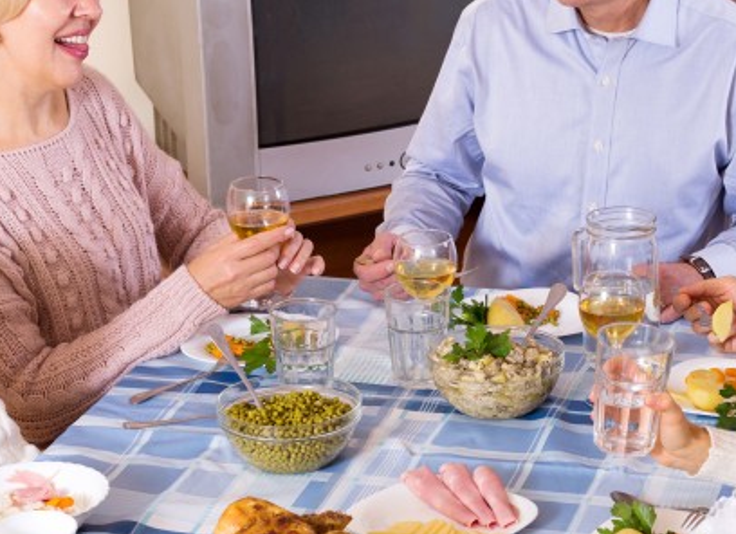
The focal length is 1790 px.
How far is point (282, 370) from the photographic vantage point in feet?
8.07

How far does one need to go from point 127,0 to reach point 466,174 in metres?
1.14

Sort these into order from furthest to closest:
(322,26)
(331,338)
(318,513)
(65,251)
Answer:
(322,26), (65,251), (331,338), (318,513)

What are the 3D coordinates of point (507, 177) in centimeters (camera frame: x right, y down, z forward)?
(26, -17, 331)

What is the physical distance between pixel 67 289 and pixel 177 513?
86 cm

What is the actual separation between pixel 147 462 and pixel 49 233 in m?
0.73

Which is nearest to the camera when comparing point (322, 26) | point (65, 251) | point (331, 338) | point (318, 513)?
point (318, 513)

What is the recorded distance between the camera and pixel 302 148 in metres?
4.19

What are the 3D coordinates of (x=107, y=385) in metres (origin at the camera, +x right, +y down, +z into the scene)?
(-0.38, 0.17, 2.65)

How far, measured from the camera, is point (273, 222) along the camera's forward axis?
2.63 m

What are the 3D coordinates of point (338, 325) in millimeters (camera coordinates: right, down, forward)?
(-46, 90, 2759)

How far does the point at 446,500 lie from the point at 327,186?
7.39 feet

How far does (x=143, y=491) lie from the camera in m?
2.19

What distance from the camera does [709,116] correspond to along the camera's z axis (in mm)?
3170

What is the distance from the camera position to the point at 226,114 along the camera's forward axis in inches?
159

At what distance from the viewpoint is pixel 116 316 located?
114 inches

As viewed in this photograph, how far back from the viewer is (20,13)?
287 cm

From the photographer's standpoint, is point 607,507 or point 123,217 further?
point 123,217

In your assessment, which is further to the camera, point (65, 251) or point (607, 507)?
point (65, 251)

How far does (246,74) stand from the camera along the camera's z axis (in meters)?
4.05

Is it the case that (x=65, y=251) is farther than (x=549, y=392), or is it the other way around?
(x=65, y=251)

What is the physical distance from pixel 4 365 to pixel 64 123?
0.46 metres

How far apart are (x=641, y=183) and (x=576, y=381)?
0.81 meters
